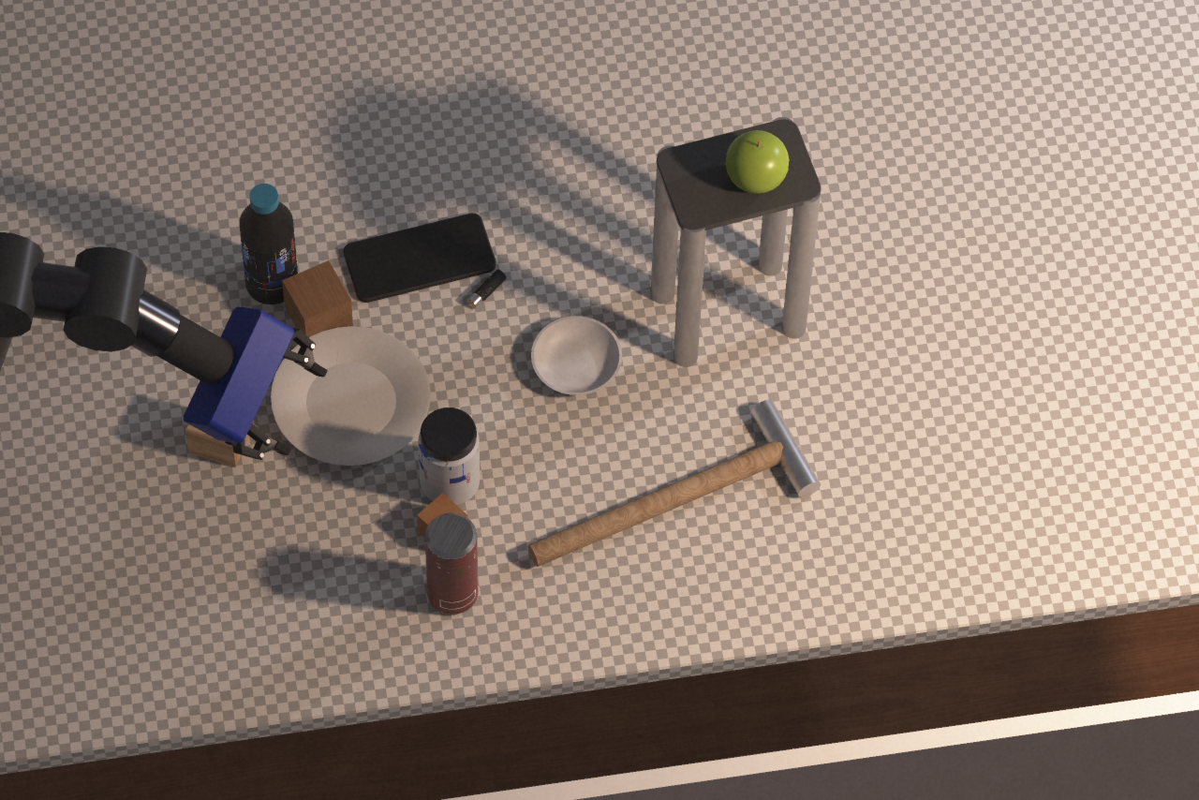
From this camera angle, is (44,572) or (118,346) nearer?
(118,346)

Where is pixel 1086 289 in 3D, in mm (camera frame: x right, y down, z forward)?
(527, -119, 4974)

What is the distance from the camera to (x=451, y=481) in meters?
4.781

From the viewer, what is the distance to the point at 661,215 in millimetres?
4802

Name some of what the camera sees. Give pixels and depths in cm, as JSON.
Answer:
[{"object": "cube", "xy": [318, 300], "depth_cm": 489.0}, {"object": "bowl", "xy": [576, 355], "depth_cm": 492.0}]

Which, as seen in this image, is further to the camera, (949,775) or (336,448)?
(336,448)

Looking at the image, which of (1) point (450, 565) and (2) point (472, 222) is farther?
(2) point (472, 222)

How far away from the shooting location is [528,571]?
4.797 meters

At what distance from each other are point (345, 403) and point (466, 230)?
0.811 feet

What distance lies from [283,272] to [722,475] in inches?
20.42

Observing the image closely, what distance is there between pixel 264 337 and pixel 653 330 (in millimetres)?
629

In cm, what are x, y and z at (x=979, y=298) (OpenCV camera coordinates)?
(41.0, -11.0, 496.7)

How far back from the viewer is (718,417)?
4.891m

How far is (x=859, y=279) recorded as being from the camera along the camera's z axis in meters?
4.976

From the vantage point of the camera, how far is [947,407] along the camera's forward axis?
490.0cm

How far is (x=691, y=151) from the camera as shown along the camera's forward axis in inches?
185.99

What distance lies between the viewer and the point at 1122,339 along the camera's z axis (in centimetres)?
494.4

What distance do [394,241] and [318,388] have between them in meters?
0.197
